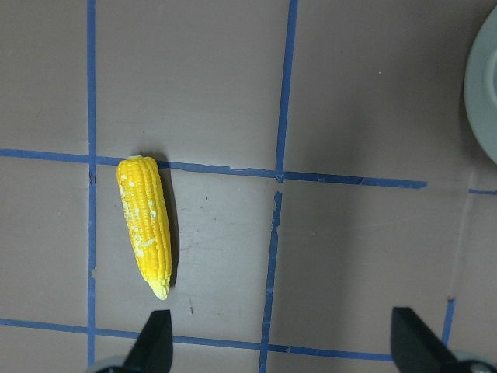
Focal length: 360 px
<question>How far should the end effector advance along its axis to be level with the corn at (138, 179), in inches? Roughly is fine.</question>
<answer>10 in.</answer>
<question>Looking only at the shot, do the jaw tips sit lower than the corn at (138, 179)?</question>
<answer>Yes.</answer>
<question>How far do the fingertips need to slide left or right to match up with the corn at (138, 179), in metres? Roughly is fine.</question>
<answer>0.14 m to the left.</answer>
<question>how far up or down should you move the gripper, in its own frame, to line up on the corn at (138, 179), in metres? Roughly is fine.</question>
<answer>0.04 m up.</answer>
